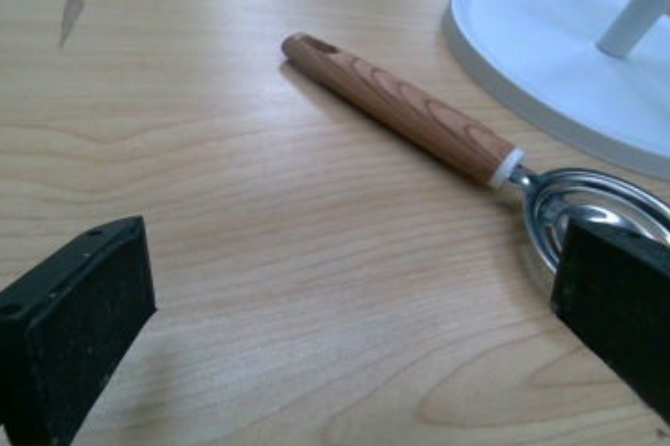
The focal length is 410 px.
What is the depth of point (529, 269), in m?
0.15
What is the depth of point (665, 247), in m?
0.07
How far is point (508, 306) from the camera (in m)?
0.14
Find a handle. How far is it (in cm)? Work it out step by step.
Pixel: (448, 135)
Endpoints: (388, 123), (410, 86)
Size in the image = √((410 − 388)² + (123 − 86)²) = 43 px
Physical size ≈ 1.8 cm
Distance = focal length × physical size ÷ size in the image = 410 × 1.8 ÷ 43 = 17.2 cm
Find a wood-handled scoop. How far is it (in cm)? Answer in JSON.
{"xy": [570, 193], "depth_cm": 16.0}
